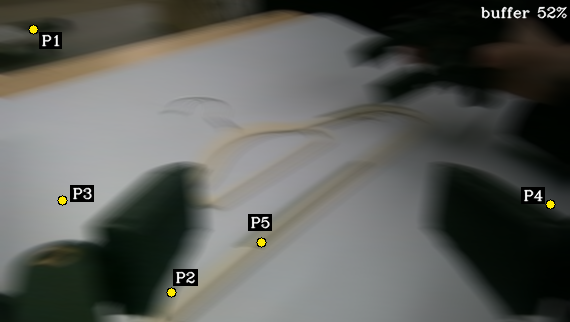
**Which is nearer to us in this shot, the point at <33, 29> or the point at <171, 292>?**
point at <171, 292>

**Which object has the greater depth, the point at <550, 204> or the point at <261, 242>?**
point at <550, 204>

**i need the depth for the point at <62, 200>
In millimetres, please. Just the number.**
232

